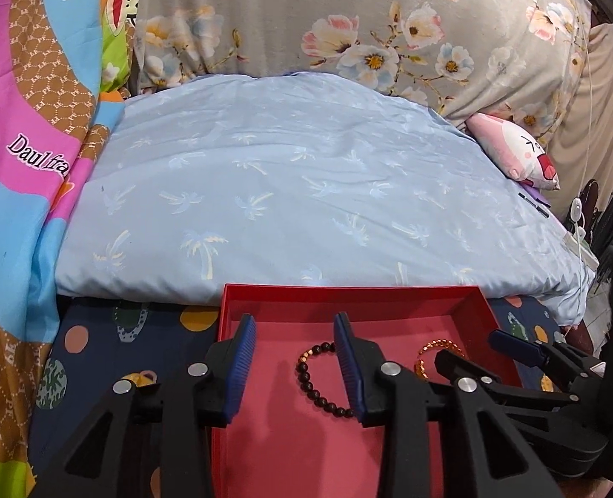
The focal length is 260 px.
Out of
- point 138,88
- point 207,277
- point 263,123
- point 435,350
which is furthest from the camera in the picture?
point 138,88

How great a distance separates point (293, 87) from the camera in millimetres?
709

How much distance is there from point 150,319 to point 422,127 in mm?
888

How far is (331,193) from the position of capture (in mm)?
312

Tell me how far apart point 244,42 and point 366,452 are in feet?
3.226

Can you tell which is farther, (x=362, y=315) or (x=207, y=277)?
(x=362, y=315)

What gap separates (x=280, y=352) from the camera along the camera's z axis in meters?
0.195

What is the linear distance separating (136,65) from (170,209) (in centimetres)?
67.5

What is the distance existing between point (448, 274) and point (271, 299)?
0.612 feet

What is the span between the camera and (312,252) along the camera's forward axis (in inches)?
9.29

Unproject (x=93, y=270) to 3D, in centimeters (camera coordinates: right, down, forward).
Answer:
(-18.1, 1.8, 16.9)

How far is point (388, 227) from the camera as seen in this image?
285 mm

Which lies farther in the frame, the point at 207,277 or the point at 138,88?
the point at 138,88

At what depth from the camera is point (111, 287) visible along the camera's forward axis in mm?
171

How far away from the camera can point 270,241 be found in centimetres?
23.4

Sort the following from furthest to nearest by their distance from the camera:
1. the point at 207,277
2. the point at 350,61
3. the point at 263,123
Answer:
the point at 350,61 → the point at 263,123 → the point at 207,277

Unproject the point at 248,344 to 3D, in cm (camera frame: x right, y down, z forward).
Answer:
(-2.4, 4.0, 10.2)

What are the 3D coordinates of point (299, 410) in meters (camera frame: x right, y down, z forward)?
(-0.003, 0.117, 0.164)

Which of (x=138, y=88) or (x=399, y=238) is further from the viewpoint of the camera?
(x=138, y=88)

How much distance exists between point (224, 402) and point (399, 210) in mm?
305

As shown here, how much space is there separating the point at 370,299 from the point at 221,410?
165 mm

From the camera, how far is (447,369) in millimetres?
141

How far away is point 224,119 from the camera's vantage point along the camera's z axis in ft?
1.472
